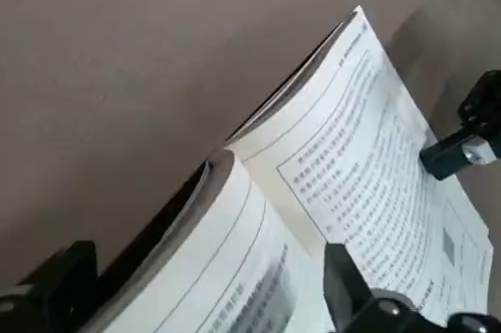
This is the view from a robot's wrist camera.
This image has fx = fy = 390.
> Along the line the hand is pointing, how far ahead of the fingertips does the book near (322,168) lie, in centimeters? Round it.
Approximately 6 centimeters
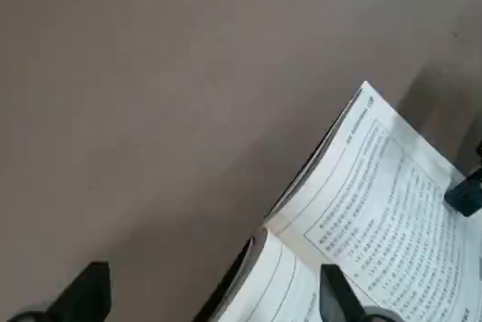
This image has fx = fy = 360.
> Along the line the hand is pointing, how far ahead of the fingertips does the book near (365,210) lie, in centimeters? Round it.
Approximately 10 centimeters
